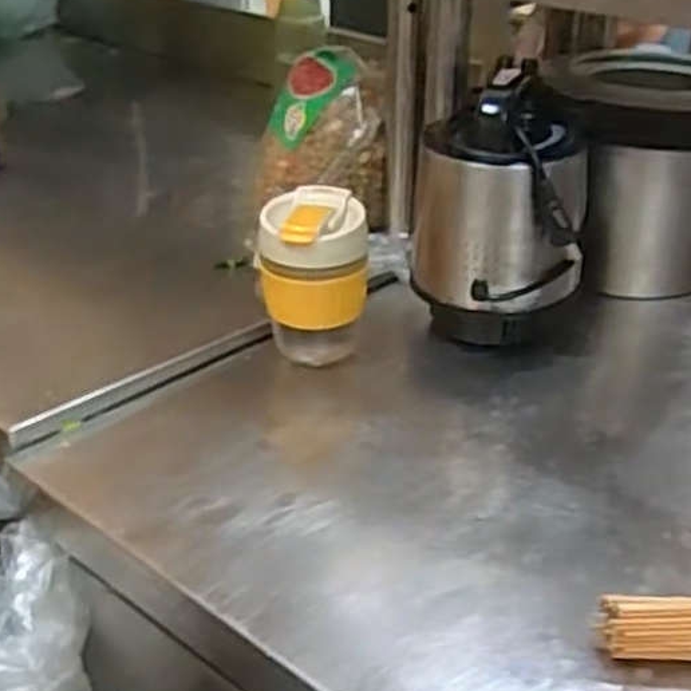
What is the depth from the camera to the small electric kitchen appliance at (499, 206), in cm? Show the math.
Edge pixels: (510, 68), (491, 348)
Physical size across the view ≈ 22.5 cm
Apparent size = √((510 - 491)² + (348 - 68)²) = 281 px
Focal length ≈ 960 px
Depth = focal length × physical size / apparent size = 960 × 22.5 / 281 = 76.9 cm
